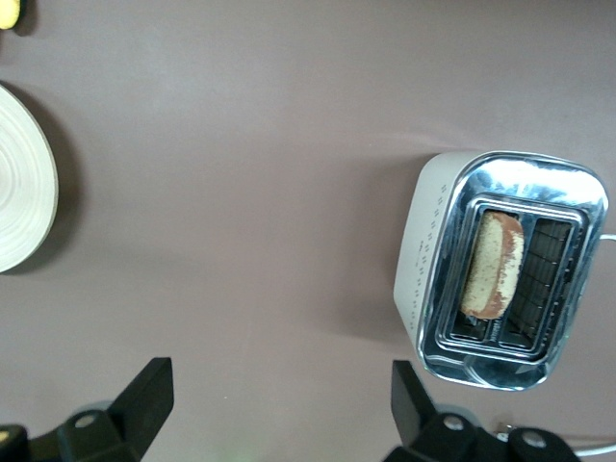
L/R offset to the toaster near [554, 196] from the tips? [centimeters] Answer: For the toaster near [554, 196]: 24.8 cm to the right.
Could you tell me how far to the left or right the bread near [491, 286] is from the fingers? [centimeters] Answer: Roughly 19.2 cm to the right for the bread near [491, 286].
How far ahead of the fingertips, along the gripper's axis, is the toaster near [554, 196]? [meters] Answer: 0.200 m from the fingertips.
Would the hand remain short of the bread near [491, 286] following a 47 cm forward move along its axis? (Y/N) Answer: N
